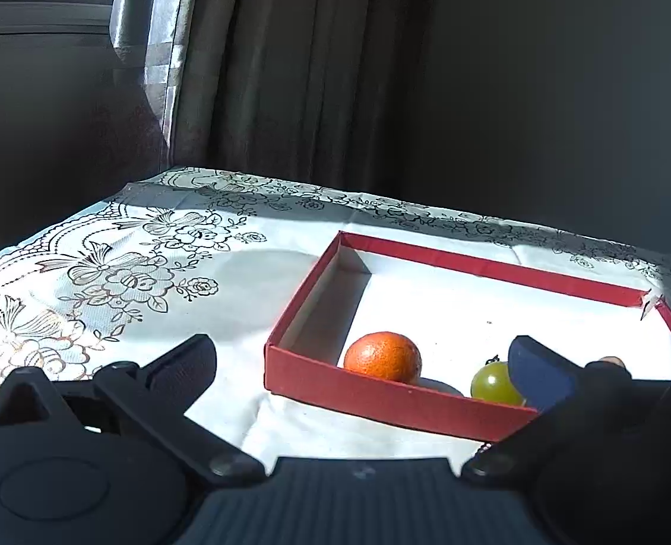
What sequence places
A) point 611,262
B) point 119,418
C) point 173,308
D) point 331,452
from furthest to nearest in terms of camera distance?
point 611,262, point 173,308, point 331,452, point 119,418

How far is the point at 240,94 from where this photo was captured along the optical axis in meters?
0.674

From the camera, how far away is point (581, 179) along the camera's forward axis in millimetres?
1141

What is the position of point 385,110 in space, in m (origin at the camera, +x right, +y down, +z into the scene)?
(0.140, -0.460, 1.192)

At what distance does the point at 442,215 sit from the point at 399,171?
784 mm

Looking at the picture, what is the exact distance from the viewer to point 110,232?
0.406 meters

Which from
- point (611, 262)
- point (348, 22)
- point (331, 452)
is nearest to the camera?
point (331, 452)

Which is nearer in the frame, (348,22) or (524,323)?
(524,323)

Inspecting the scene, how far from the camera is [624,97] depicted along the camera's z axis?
1.008 metres

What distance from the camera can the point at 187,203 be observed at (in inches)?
19.52

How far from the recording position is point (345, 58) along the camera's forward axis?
882mm

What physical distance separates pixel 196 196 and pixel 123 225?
4.23 inches

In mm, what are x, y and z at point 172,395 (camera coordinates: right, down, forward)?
(-45, 34, 112)

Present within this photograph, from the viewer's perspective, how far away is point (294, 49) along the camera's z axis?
759 millimetres

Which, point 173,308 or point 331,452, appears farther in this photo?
point 173,308

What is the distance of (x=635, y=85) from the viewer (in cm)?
98.2

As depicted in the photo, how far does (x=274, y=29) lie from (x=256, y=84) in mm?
119

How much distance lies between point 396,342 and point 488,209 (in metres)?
1.149

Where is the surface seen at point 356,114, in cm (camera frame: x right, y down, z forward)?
(5.5, -43.1, 115.8)

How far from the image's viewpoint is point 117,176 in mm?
673

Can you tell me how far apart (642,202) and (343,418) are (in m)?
1.278

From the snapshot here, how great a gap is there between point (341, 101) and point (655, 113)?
0.930 metres

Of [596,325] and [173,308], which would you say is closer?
[173,308]
